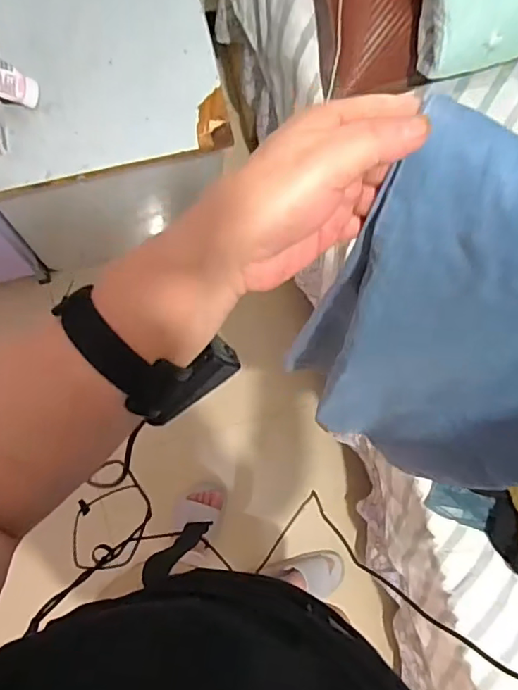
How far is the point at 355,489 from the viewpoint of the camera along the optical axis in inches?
53.11

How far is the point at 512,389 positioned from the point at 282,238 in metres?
0.218

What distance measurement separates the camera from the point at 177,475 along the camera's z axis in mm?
1360

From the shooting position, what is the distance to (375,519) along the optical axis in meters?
1.170

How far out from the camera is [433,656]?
997mm

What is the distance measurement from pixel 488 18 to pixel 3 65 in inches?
27.59

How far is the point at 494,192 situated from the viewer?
275mm

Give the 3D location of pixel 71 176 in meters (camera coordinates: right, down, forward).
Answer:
(-0.292, -0.241, 0.822)

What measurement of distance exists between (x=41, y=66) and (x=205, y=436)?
2.933 ft

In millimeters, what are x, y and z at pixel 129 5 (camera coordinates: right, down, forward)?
(-216, -516, 898)

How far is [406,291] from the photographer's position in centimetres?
34.4

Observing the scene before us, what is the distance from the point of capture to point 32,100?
81.8 centimetres

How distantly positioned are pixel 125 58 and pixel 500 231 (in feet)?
2.579

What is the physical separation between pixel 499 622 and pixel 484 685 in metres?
0.103

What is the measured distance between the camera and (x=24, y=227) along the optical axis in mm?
1142

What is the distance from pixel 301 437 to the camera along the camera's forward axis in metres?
1.409

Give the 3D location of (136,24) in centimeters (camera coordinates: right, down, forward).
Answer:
(-20.4, -48.5, 89.3)

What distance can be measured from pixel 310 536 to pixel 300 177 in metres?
1.186
